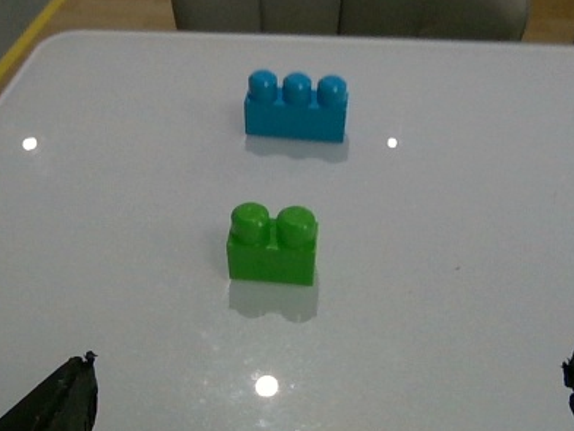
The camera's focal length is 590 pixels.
Prompt: Tell me the distance between the camera and the point at column 213, row 117.
Response: 608 millimetres from the camera.

Prompt: Could you tell me how far apart the point at column 110, row 316 and the point at column 412, row 373 really are?
Response: Best guess: 221 millimetres.

Prompt: Work out how much farther the point at column 570, row 243 lies from the camera than the point at column 127, row 333 does.
Response: Depth difference is 73 millimetres.

Prompt: Can you tell how far the point at column 529, row 154 is from the camera?
Response: Around 574 millimetres.

Prompt: how much further back is the point at column 308, row 130 compared to the point at column 412, row 373
Response: About 172 millimetres.

